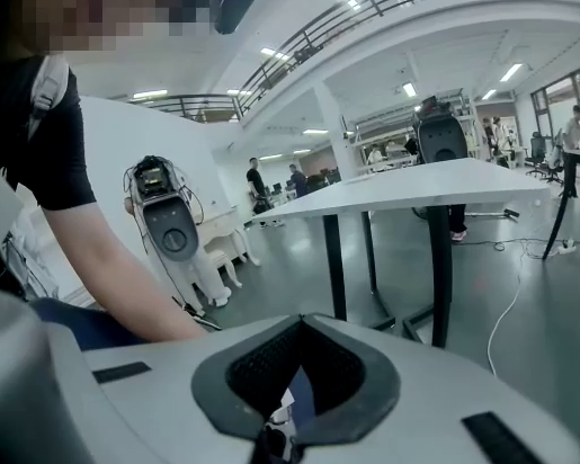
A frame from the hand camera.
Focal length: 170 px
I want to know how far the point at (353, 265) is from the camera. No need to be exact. 1.4 m
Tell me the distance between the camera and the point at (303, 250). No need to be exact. 2.2 m
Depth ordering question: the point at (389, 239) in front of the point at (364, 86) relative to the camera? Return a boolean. true
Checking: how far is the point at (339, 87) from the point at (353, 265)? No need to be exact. 3.4 m
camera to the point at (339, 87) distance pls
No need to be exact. 2.7 m
